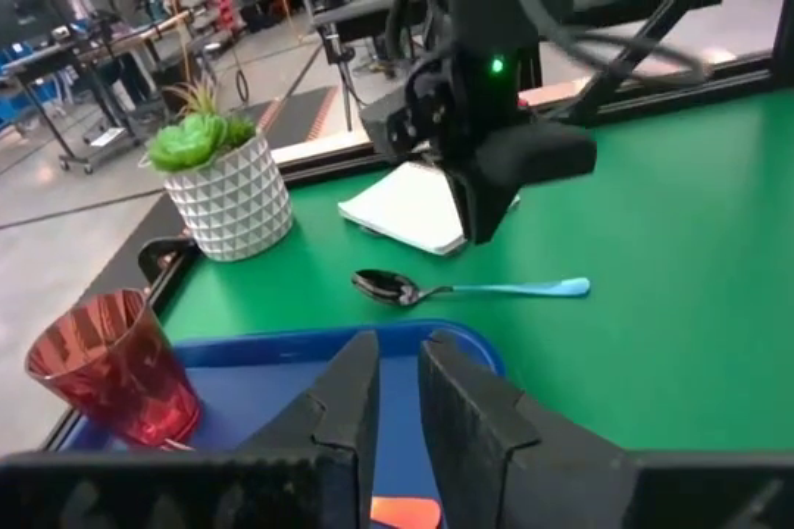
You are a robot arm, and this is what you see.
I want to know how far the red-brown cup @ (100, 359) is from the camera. 32.9 centimeters
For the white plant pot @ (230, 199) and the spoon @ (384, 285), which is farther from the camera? the white plant pot
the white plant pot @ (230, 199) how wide 13.9 centimeters
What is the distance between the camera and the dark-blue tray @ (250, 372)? 45.2 centimeters
